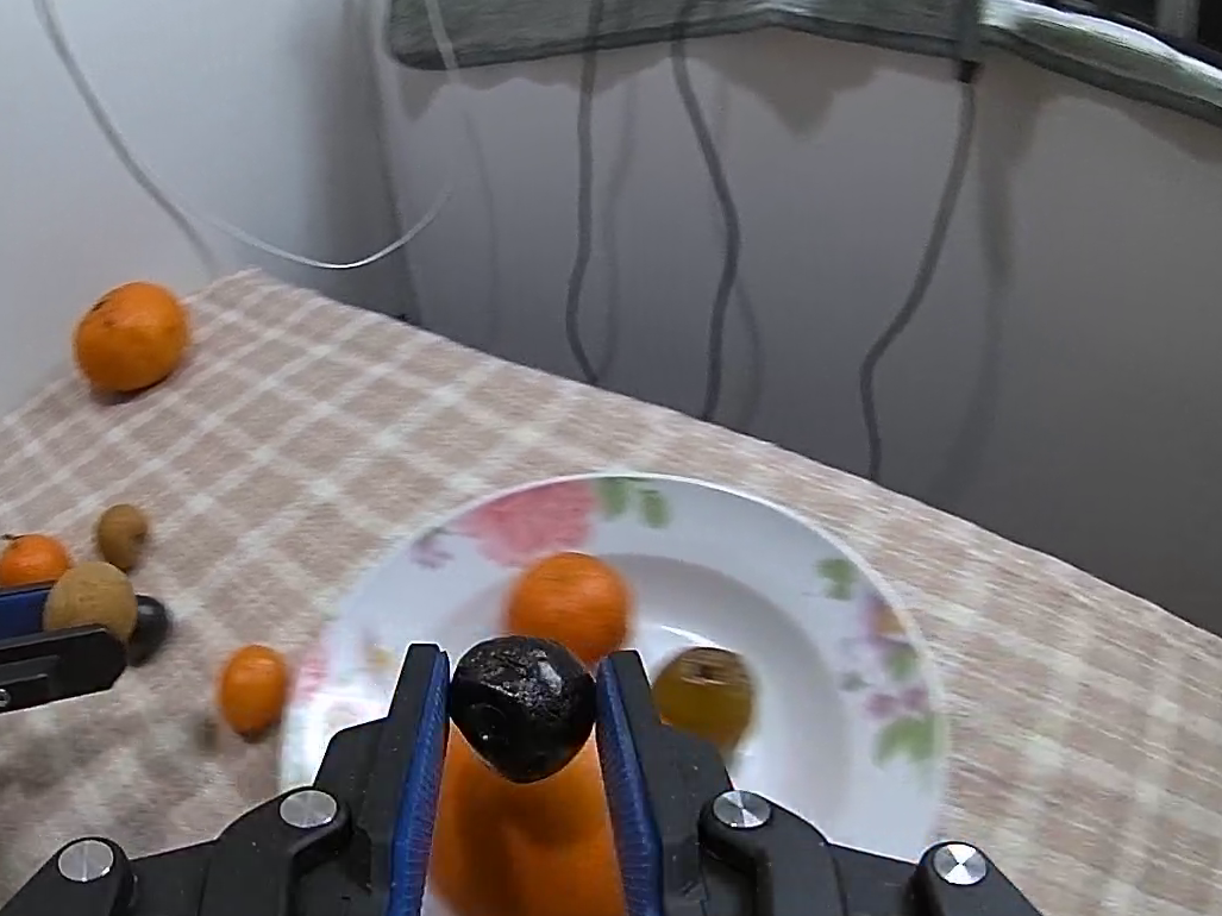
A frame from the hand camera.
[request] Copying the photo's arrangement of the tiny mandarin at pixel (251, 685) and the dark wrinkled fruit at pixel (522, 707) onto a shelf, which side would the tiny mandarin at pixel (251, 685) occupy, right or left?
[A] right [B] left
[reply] B
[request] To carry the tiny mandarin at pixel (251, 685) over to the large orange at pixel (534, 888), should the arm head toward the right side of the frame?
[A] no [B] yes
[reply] B
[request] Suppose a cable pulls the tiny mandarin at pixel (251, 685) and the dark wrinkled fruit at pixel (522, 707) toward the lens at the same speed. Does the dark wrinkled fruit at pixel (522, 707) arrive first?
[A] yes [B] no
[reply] A
